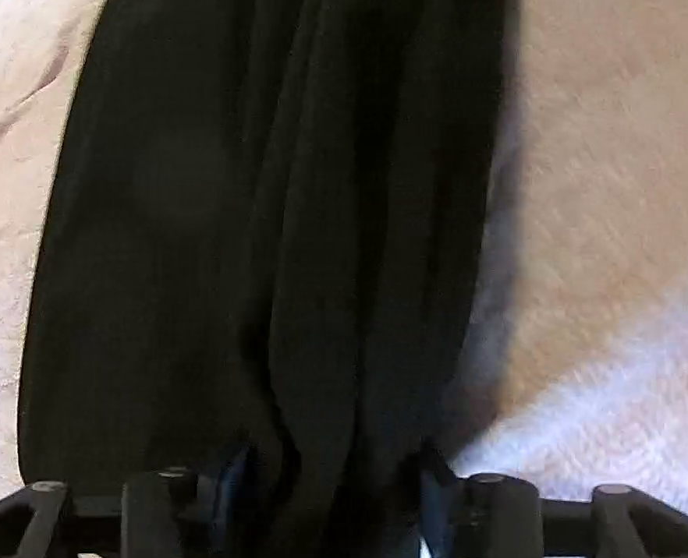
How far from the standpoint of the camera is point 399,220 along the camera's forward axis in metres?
0.139

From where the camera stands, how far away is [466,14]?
0.154m

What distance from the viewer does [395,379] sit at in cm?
13.6

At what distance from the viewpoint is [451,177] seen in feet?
0.474

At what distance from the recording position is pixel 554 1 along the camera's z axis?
0.511ft

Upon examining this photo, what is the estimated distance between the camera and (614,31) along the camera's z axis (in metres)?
0.149

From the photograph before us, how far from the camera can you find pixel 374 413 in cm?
13.4

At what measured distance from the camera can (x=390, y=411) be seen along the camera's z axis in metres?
0.135

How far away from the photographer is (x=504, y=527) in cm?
8.1
